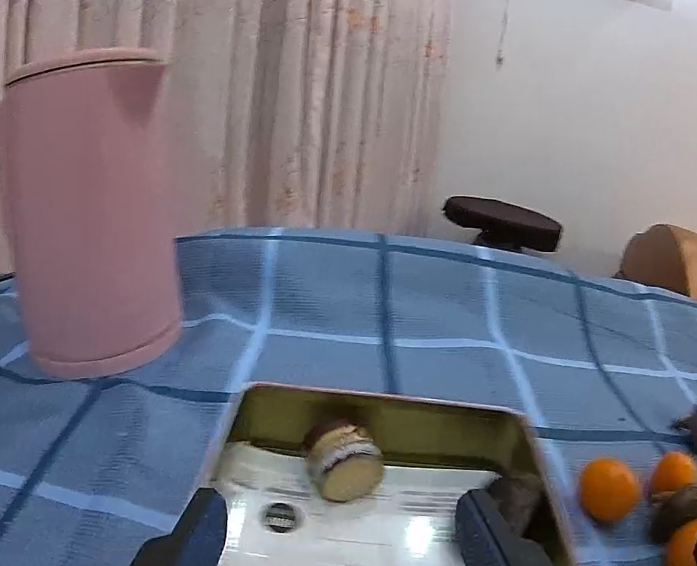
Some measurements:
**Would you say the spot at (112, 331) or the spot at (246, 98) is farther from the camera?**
The spot at (246, 98).

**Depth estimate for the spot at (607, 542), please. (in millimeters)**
183mm.

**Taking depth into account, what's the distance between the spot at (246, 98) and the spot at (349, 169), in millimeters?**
670mm.

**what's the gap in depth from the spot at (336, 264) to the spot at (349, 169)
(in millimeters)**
1413mm.

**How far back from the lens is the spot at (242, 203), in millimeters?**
1362mm.

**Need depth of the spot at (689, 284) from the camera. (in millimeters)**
1114mm.

